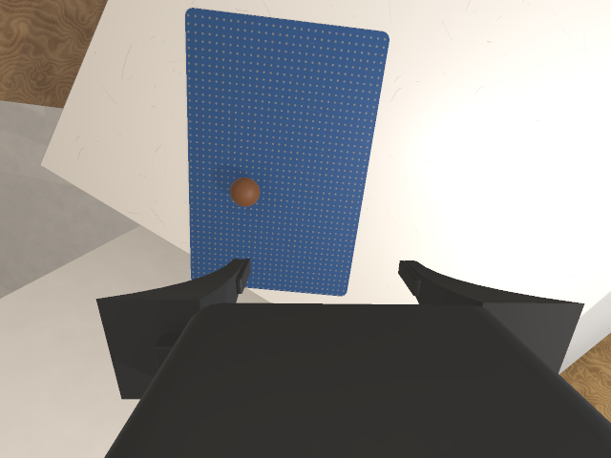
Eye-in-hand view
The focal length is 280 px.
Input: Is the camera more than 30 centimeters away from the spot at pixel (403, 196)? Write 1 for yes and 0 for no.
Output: 1
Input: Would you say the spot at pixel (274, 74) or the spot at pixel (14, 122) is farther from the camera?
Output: I think the spot at pixel (14, 122).
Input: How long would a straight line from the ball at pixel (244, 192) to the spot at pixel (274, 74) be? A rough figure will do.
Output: 18 centimeters
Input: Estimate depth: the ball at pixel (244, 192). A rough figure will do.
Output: Close to 42 centimeters.
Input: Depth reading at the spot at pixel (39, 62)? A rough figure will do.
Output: It's roughly 59 centimeters from the lens.
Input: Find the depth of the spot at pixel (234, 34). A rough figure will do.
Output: 40 centimeters, roughly.
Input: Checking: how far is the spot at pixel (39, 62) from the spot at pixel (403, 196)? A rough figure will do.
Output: ~79 centimeters
